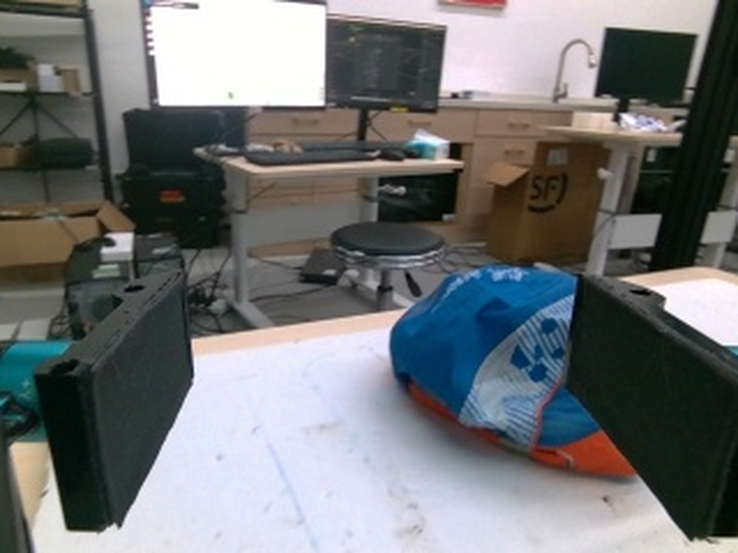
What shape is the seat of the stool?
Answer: Round
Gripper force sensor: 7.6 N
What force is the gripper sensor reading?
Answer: 7.6 N
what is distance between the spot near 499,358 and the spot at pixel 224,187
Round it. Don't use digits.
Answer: two hundred fifty-one centimetres
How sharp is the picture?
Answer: The picture is somewhat soft and low in detail, especially in the background.
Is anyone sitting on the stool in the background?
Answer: No, it's empty.
